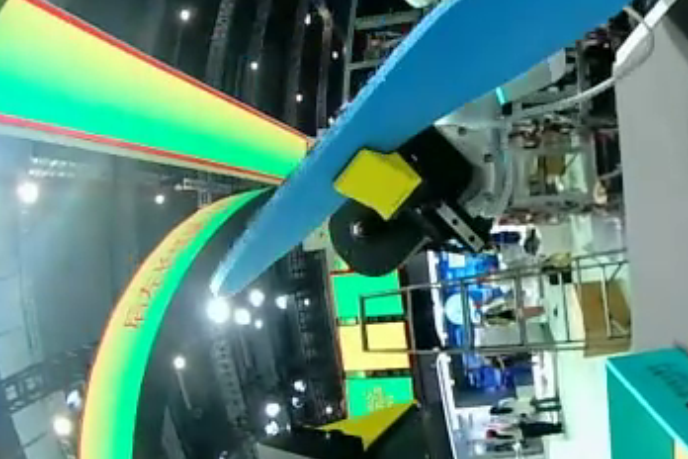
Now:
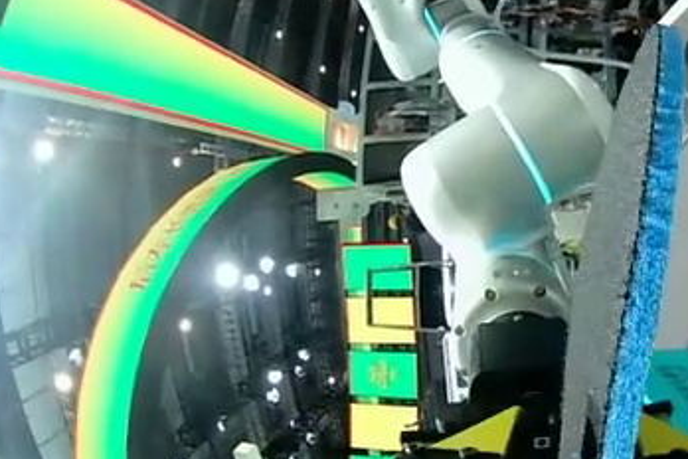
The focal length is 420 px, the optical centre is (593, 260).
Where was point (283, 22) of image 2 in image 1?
[258, 53]
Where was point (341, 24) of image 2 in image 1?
[314, 52]
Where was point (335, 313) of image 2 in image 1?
[327, 342]
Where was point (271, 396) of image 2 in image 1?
[270, 429]
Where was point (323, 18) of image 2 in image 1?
[296, 47]
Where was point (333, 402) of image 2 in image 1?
hidden
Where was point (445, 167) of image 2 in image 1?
moved
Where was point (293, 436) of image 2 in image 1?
out of view
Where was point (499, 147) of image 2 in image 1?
moved
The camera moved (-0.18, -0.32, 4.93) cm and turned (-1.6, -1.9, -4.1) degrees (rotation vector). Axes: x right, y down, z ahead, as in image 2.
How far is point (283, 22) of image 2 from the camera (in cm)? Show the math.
In image 1: (258, 53)
Lens distortion: too large to triangulate
Depth ≈ 337.3 cm
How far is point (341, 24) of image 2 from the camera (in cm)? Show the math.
In image 1: (314, 52)
Lens distortion: too large to triangulate
Depth ≈ 448.9 cm
